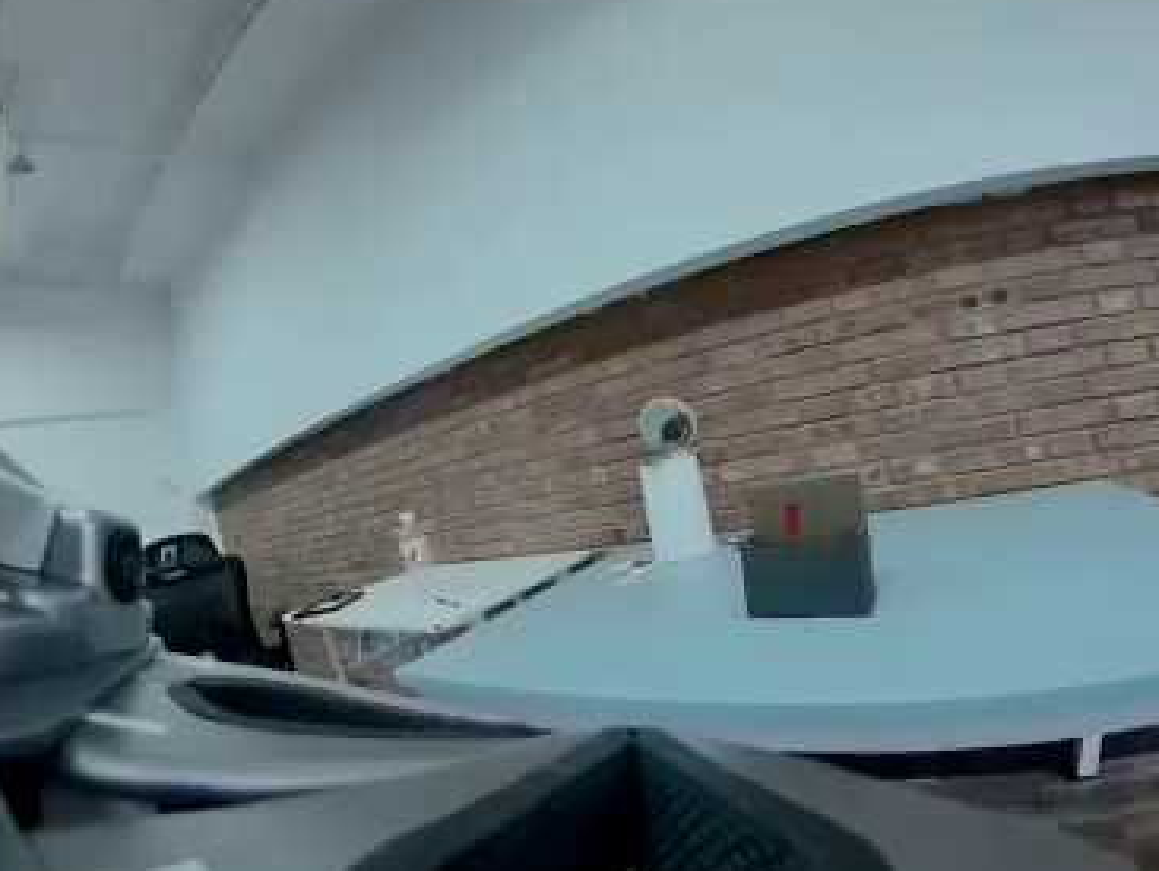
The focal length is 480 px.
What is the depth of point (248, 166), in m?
1.809
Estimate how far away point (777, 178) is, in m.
0.866
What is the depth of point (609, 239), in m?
1.051
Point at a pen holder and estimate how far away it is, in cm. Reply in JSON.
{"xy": [812, 549], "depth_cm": 53.5}
